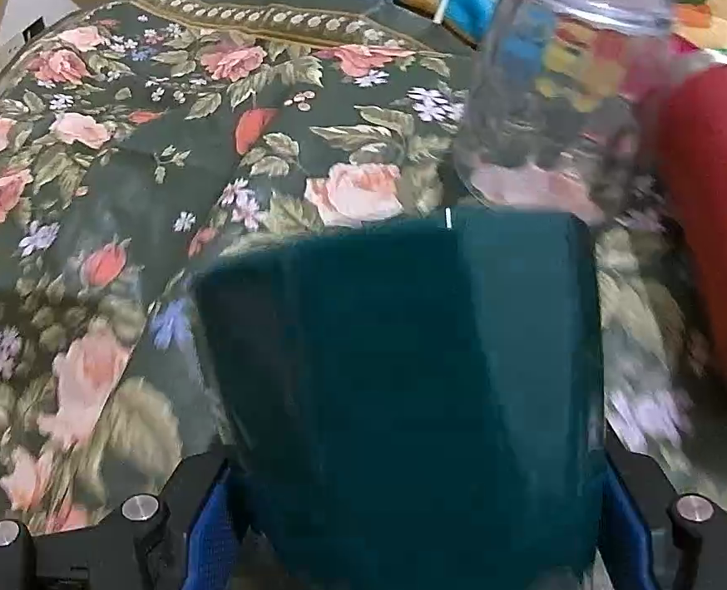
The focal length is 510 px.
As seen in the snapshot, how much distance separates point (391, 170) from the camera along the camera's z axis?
0.185m

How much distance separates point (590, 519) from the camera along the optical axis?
75 millimetres

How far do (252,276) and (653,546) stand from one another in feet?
0.247

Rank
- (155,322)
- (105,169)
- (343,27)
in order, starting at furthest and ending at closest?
(343,27)
(105,169)
(155,322)

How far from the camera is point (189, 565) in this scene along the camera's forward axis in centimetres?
7.1

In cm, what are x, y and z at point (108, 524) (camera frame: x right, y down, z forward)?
(-4.4, 3.9, 7.3)

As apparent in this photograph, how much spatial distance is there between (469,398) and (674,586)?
0.149 feet

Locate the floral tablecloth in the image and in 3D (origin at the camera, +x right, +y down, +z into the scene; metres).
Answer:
[26,206], at (-0.169, -0.041, 0.211)

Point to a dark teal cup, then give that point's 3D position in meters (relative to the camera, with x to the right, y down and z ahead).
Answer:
[417, 388], at (0.007, 0.012, 0.064)

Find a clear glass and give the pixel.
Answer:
(565, 105)

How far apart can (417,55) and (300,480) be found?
21.4 centimetres

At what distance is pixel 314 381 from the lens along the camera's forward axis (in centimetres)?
6.8

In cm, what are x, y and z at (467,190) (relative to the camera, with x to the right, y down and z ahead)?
(3.8, -3.8, 18.0)

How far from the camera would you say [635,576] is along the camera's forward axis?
6.5 centimetres

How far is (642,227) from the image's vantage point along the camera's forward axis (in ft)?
0.551

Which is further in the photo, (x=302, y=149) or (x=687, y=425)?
(x=302, y=149)

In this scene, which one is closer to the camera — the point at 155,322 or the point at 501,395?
the point at 501,395

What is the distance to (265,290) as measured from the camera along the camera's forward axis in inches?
2.81

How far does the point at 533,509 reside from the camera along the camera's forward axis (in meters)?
0.066

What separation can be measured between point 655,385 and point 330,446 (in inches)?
4.47
